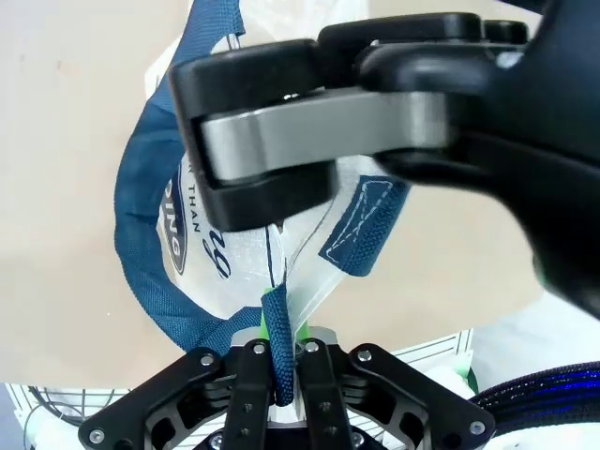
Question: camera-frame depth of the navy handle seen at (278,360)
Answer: 0.105m

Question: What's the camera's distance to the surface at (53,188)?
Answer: 0.311m

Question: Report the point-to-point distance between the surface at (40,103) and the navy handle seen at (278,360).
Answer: 0.380m

